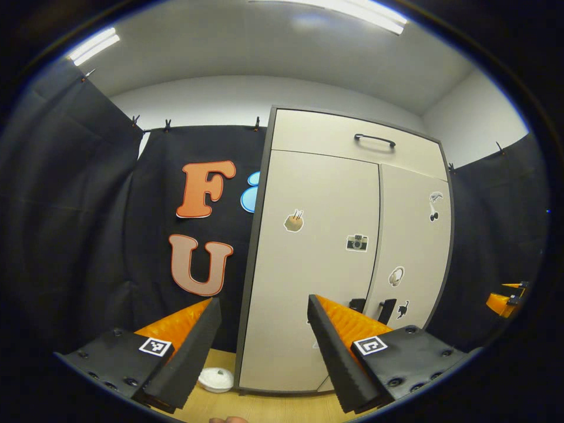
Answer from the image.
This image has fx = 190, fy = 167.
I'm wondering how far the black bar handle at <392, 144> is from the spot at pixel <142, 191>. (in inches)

41.5in

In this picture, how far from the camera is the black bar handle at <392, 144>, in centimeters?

41.3cm

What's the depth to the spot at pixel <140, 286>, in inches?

25.7in

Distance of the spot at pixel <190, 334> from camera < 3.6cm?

no

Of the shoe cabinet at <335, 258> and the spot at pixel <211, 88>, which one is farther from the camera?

the spot at pixel <211, 88>

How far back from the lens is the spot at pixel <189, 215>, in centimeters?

78.0cm

